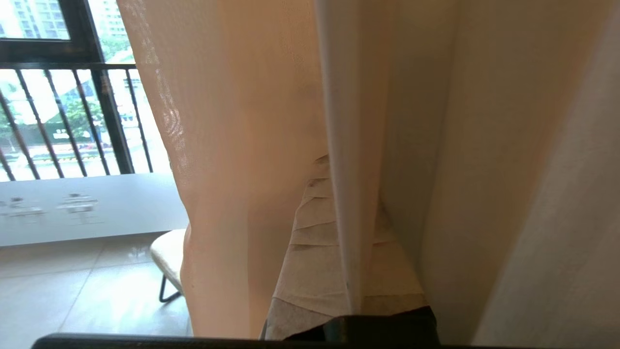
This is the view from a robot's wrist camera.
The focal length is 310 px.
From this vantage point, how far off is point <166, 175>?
1.83 meters.
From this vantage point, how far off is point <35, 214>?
1.71 meters.
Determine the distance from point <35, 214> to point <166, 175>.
0.72 meters.
